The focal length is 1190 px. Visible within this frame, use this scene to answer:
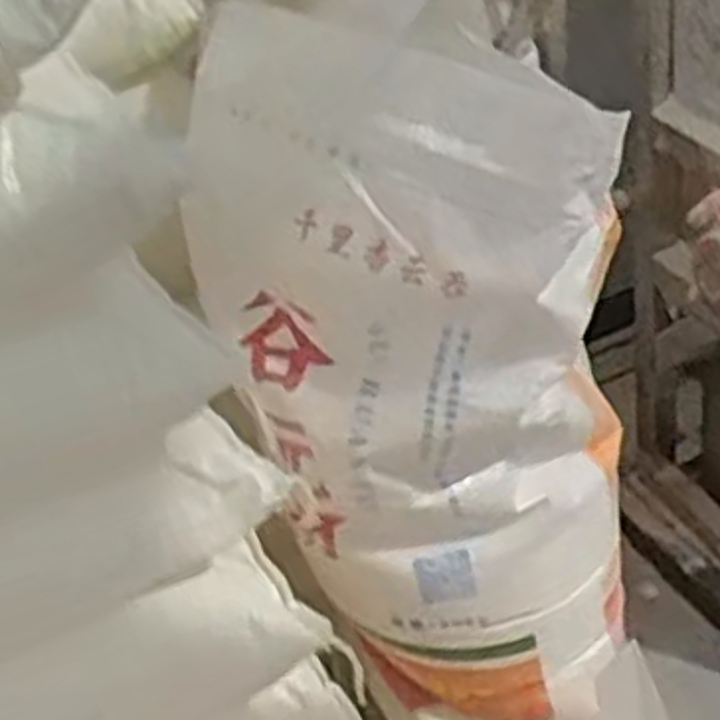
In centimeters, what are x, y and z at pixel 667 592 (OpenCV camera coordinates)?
(41.3, 31.2, 154.5)

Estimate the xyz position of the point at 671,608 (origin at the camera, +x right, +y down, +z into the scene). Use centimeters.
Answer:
(41.4, 33.0, 152.7)

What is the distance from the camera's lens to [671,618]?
151.9cm

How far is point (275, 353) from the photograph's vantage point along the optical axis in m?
0.936

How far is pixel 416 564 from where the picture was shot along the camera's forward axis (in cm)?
102.3

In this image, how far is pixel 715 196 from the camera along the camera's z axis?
1.255m

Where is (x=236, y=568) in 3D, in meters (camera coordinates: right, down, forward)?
(-0.078, 0.134, 0.768)

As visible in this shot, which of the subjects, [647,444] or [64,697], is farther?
[647,444]

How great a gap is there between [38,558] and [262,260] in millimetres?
269

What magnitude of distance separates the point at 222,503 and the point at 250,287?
23.3 centimetres

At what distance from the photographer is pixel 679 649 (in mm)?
1485

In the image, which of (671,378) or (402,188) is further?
(671,378)

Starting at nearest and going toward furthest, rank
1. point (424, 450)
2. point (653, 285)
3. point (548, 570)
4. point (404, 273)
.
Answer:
point (404, 273) < point (424, 450) < point (548, 570) < point (653, 285)

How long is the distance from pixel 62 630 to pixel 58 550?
0.056m

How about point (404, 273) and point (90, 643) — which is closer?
point (90, 643)

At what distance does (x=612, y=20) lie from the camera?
1277mm

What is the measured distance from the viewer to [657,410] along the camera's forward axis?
5.276 feet

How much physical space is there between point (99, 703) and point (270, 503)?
0.182 metres

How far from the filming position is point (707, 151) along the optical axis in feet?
4.373

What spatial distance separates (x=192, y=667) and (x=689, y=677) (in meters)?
0.868

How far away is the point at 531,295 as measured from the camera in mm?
790

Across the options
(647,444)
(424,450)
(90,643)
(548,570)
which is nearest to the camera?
(90,643)

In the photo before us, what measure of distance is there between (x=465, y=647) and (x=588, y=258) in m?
0.409
